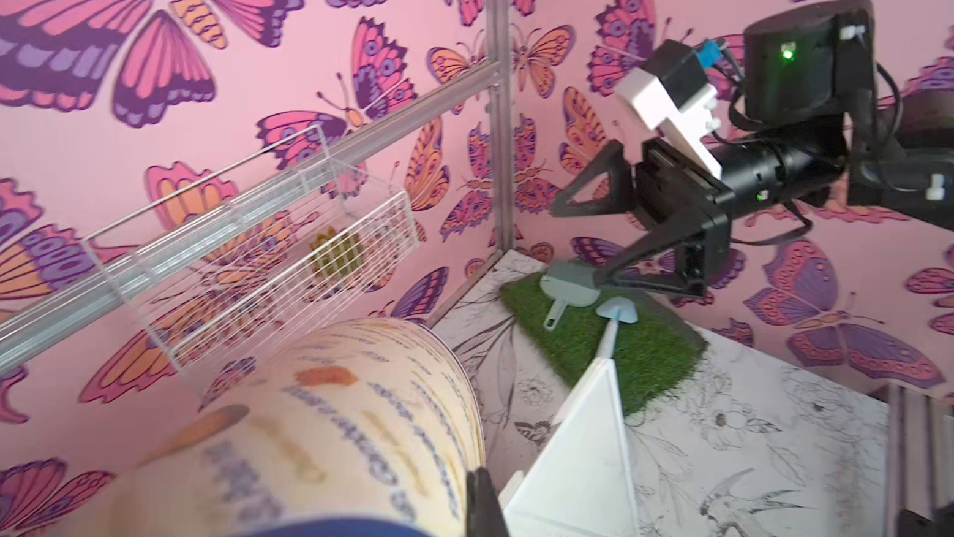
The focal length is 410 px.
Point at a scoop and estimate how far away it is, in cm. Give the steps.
Pixel: (567, 283)
Endpoints: (548, 296), (599, 293)
Size in pixels = √((599 − 548)² + (296 − 293)²) = 51 px
Real size ≈ 10.2 cm
Depth = focal length × real size ÷ size in pixels = 410 × 10.2 ÷ 51 = 82.0 cm
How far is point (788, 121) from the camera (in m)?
0.29
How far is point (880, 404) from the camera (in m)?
0.65
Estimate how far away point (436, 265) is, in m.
0.86
